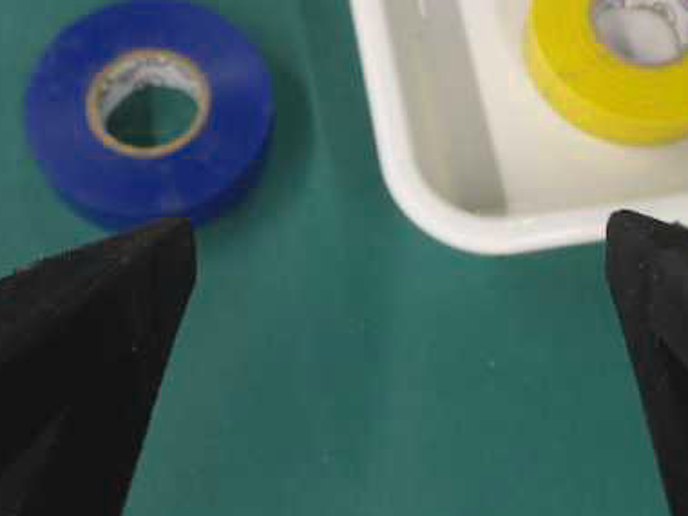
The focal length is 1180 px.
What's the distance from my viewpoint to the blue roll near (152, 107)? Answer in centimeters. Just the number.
37.8

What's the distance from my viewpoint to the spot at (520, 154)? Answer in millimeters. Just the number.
373

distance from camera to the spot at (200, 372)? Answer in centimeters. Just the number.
34.8

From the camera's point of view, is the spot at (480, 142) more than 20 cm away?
Yes.

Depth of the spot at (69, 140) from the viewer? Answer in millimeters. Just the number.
355

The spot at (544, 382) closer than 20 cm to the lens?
No.

